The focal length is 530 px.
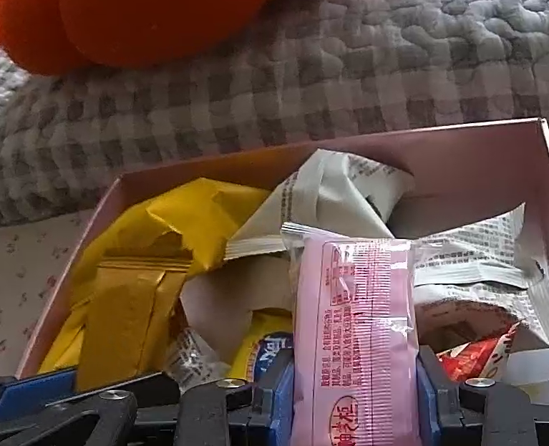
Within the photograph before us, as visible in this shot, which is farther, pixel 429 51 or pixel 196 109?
pixel 196 109

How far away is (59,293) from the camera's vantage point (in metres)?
0.271

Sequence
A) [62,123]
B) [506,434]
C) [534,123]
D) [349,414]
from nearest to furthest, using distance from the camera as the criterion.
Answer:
[506,434] → [349,414] → [534,123] → [62,123]

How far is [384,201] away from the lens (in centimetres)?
24.8

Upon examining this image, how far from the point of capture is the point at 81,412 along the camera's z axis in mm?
84

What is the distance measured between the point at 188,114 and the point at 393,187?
0.512 ft

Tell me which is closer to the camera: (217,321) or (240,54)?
(217,321)

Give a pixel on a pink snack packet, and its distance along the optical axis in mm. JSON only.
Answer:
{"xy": [357, 337], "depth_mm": 130}

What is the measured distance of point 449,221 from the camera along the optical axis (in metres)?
0.267

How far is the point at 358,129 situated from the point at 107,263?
16.8 cm

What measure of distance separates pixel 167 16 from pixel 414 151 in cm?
16.4

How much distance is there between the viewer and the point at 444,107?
0.292 m

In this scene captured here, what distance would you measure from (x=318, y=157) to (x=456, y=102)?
98 millimetres

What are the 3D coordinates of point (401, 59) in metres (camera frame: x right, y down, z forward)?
(0.072, -0.096, 0.296)

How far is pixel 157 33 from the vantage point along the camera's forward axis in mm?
307

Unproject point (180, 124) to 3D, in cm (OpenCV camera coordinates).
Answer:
(-6.4, -6.5, 35.1)

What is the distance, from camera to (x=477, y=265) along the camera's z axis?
19.2 cm

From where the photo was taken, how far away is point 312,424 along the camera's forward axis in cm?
11.9
